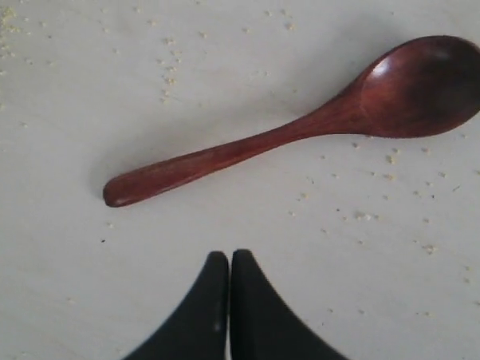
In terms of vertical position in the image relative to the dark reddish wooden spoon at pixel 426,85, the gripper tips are further down.
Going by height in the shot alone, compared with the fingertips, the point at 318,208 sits higher.
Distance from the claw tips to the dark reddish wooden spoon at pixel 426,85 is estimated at 12 cm.
